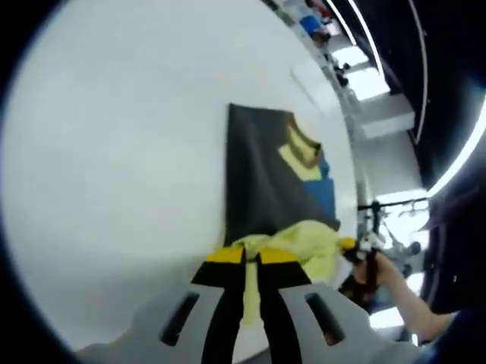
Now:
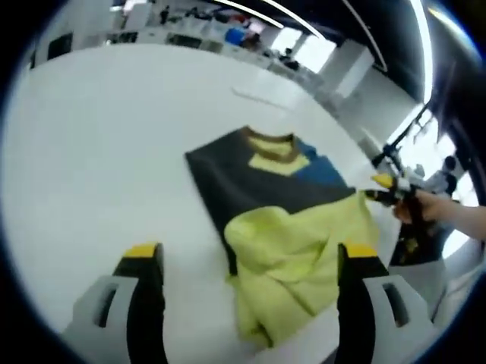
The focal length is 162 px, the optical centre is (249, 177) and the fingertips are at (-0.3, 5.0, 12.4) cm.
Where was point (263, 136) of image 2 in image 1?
[299, 130]
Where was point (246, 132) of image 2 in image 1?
[289, 118]
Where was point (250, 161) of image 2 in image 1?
[281, 148]
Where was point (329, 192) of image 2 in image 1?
[322, 215]
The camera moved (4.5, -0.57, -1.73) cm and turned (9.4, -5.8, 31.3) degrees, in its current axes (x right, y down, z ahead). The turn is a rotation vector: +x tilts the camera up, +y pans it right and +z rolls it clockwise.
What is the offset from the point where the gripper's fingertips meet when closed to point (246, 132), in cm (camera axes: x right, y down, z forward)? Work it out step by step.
In image 1: (289, 118)
Lens distortion: small
Without the rotation = (289, 118) rotated by (-9.4, 5.8, -31.3) degrees = (275, 129)
Disparity in x = 275 - 246 = 29 px
Pixels from centre = 275 - 249 = 26 px
Depth = (focal length × move right - pixels from centre × move ahead) / disparity = (162 × 4.5 - 26 × (-1.73)) / 29 = (729 - (-44.98)) / 29 = 773.98 / 29 = 26.7 cm
Right of the camera ≈ -0.5 cm
Down from the camera ≈ -7.7 cm
Offset = (right, down, depth) - fingertips = (-0.5, -7.7, 26.7) - (-0.3, 5.0, 12.4) = (-0.2, -12.7, 14.3) cm
Would the fingertips close on that exact spot? no
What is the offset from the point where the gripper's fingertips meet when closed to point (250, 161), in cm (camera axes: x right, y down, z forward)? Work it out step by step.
In image 1: (281, 148)
Lens distortion: small
Without the rotation = (281, 148) rotated by (-9.4, 5.8, -31.3) degrees = (284, 157)
Disparity in x = 284 - 250 = 34 px
Pixels from centre = 284 - 249 = 35 px
Depth = (focal length × move right - pixels from centre × move ahead) / disparity = (162 × 4.5 - 35 × (-1.73)) / 34 = (729 - (-60.55)) / 34 = 789.55 / 34 = 23.2 cm
Right of the camera ≈ 0.3 cm
Down from the camera ≈ -2.3 cm
Offset = (right, down, depth) - fingertips = (0.3, -2.3, 23.2) - (-0.3, 5.0, 12.4) = (0.6, -7.3, 10.8) cm
Would the fingertips close on that exact spot? no
